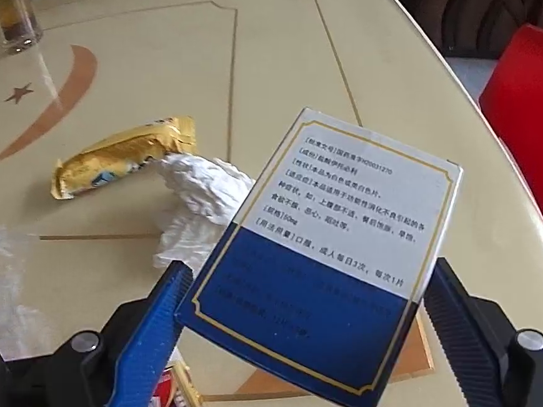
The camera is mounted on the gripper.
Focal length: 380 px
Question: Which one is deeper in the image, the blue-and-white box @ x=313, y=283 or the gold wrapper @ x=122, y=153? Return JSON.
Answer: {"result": "gold wrapper"}

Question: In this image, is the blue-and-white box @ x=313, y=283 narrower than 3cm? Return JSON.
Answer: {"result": false}

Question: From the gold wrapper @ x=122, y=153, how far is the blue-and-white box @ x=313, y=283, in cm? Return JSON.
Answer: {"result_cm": 18.8}

